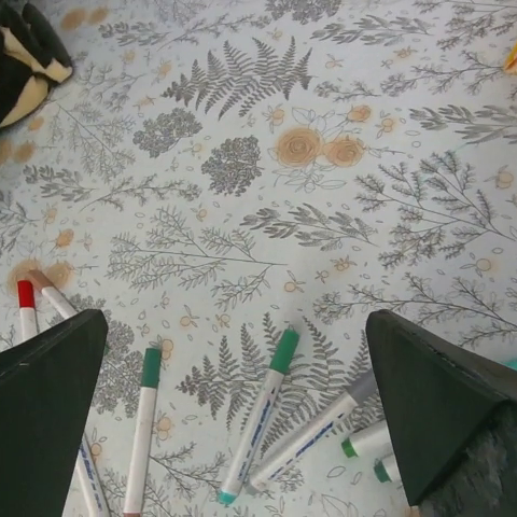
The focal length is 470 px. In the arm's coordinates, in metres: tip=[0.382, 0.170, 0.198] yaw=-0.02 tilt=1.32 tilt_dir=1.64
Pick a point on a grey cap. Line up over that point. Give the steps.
Grey cap: pixel (362, 389)
Spot straight below the gripper: (331, 401)
Error right in the image ≈ 0.021 m
Error up in the image ≈ 0.006 m
Image right, in the arm's axes = (cos(yaw), sin(yaw)) = (cos(-0.02), sin(-0.02)) = (1.000, -0.020)
Image up, in the arm's axes = (-sin(yaw), cos(yaw)) = (0.020, 1.000)
Move = error right × image right + error up × image up = 0.021 × (1.000, -0.020) + 0.006 × (0.020, 1.000) = (0.021, 0.006) m
Goal = tip + move = (0.382, 0.170) + (0.021, 0.006) = (0.403, 0.176) m
Distance to move = √(0.021² + 0.006²) = 0.022 m
Lined up before the move (within 0.02 m)? 0.022 ≥ 0.02, so no
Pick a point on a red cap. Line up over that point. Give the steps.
Red cap: pixel (25, 294)
Spot straight below the gripper: (331, 401)
Error right in the image ≈ -0.276 m
Error up in the image ≈ 0.108 m
Image right, in the arm's axes = (cos(yaw), sin(yaw)) = (cos(-0.02), sin(-0.02)) = (1.000, -0.020)
Image up, in the arm's axes = (-sin(yaw), cos(yaw)) = (0.020, 1.000)
Move = error right × image right + error up × image up = -0.276 × (1.000, -0.020) + 0.108 × (0.020, 1.000) = (-0.274, 0.114) m
Goal = tip + move = (0.382, 0.170) + (-0.274, 0.114) = (0.108, 0.284) m
Distance to move = √((-0.274)² + 0.114²) = 0.297 m
Lined up before the move (within 0.02 m)? 0.297 ≥ 0.02, so no
